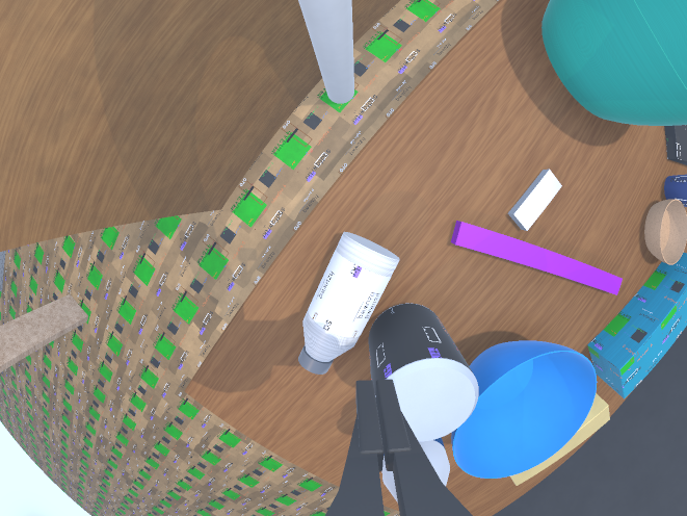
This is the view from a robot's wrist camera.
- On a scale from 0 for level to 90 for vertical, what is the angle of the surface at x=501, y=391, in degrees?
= 0
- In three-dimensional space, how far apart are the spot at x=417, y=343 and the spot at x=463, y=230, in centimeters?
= 11.2
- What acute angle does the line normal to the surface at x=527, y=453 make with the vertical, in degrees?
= 75
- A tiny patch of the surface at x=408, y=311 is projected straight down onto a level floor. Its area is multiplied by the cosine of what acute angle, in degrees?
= 90
